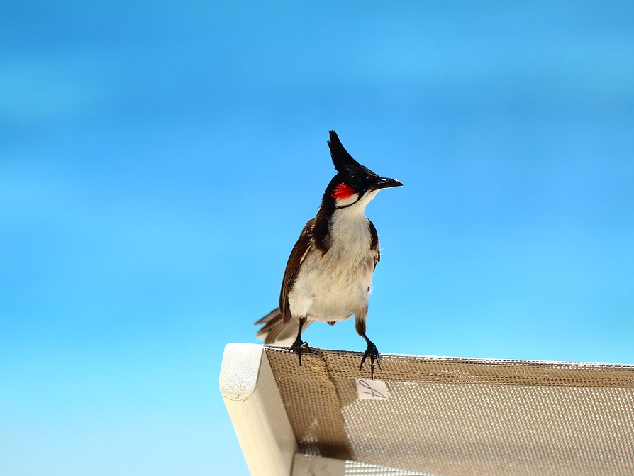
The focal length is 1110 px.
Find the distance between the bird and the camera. Roughly 652 mm
